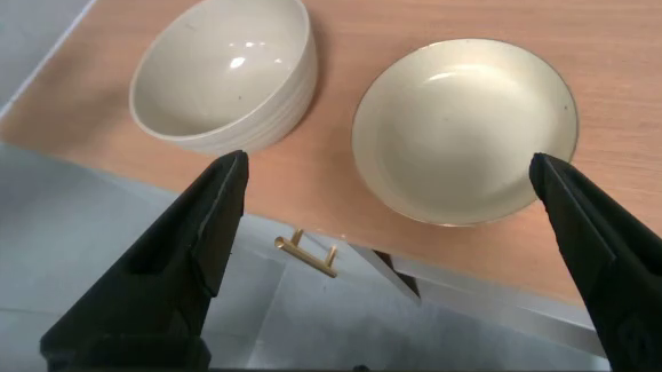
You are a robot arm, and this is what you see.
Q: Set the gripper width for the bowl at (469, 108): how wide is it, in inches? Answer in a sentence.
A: I'd say 6.6 inches.
